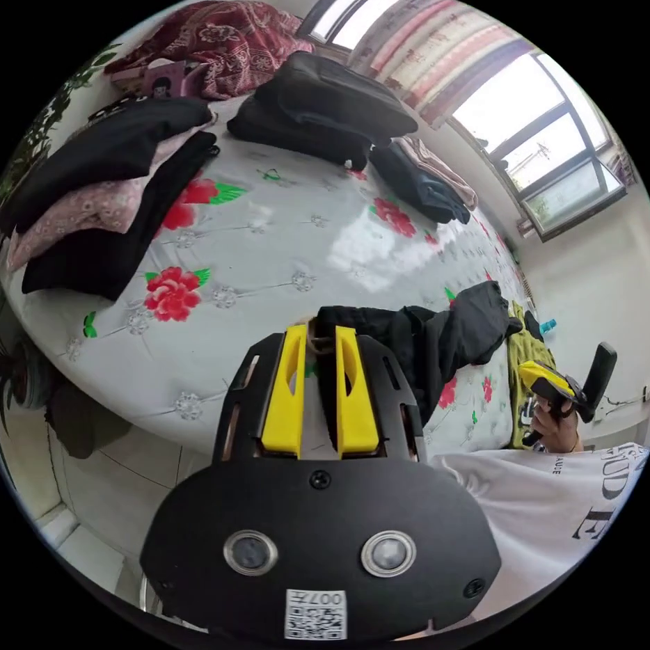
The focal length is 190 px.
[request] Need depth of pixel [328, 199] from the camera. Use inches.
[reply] About 14.7 inches.
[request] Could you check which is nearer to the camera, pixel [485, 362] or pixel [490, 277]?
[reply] Pixel [485, 362].
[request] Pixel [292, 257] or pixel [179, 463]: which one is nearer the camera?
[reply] Pixel [179, 463].
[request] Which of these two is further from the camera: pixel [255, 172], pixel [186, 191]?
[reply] Pixel [255, 172].
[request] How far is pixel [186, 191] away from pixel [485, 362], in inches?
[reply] About 31.6 inches.
